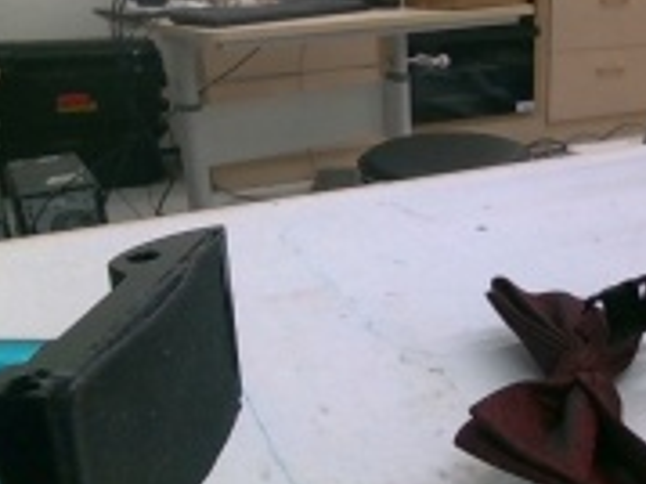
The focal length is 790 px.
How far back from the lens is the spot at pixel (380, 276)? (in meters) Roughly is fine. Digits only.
0.3
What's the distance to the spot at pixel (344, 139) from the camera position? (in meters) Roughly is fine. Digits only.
2.1
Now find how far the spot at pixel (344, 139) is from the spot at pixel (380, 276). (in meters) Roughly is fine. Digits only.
1.8
